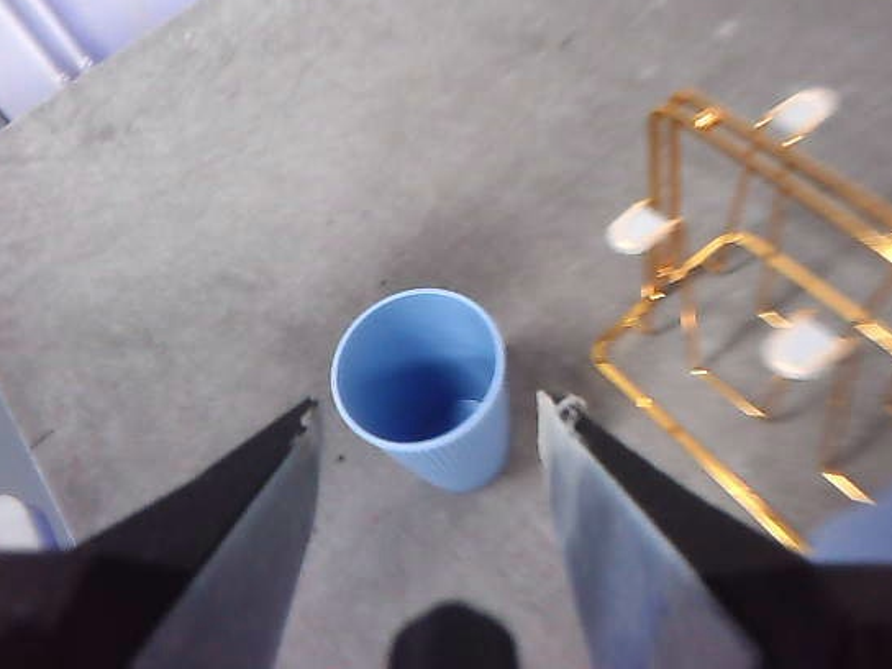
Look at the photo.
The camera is 41 centimeters above the table.
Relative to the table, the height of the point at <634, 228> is 14 centimeters.
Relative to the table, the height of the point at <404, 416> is 2 centimeters.
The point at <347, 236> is 0 centimeters above the table.
